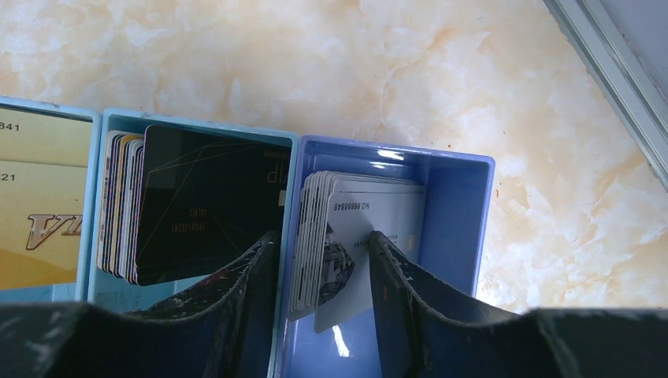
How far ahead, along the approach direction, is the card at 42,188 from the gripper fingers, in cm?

Roughly 1.0 cm

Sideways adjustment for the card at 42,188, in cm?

11.6 cm left

